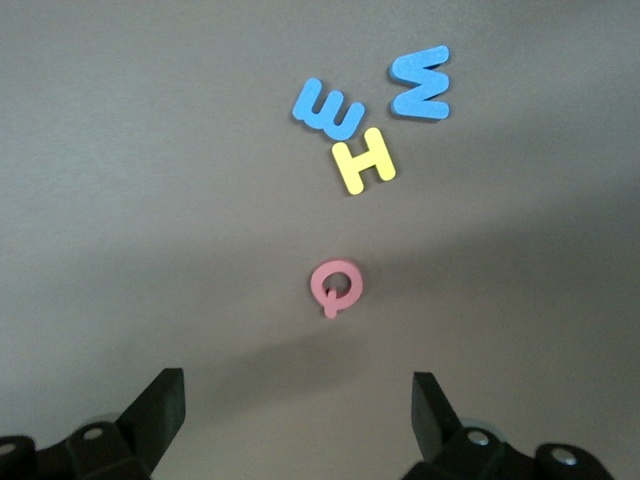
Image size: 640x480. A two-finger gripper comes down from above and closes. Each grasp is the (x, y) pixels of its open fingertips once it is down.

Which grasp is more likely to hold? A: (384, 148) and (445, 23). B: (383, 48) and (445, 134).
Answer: B

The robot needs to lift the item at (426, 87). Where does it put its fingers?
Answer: [[370, 90], [464, 82]]

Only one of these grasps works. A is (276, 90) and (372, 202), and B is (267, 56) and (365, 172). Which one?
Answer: A

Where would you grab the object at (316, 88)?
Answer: [[291, 75], [392, 194]]

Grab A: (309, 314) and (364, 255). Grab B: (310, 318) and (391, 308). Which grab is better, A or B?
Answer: A

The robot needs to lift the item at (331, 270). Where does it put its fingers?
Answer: [[295, 287], [378, 277]]

